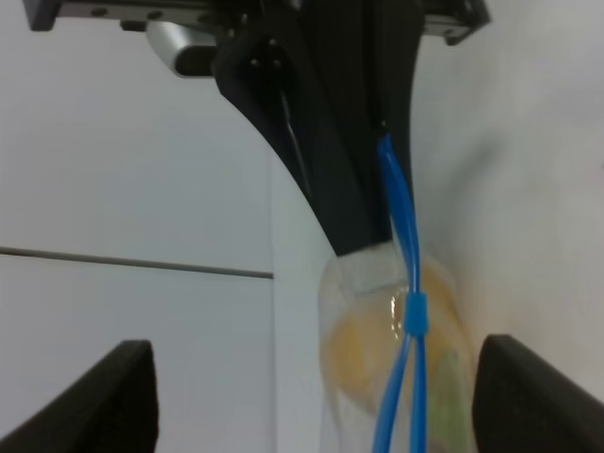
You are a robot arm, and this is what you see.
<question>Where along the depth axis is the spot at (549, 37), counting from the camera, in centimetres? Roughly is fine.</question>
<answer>About 34 centimetres</answer>
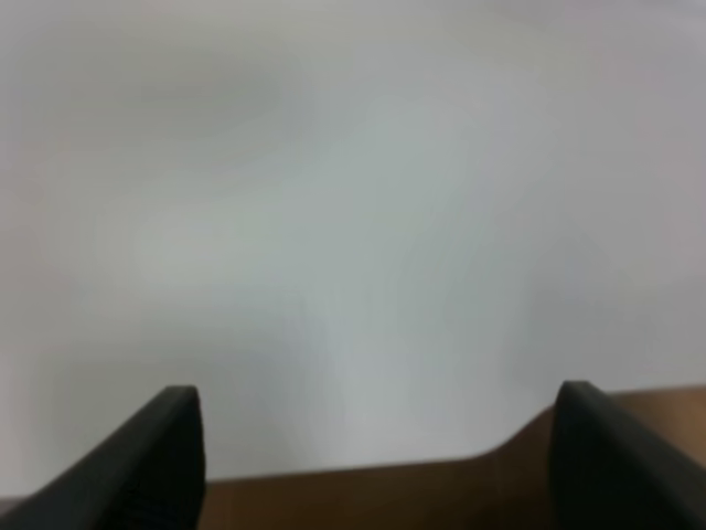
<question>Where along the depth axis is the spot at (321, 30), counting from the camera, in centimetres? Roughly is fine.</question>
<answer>About 37 centimetres</answer>
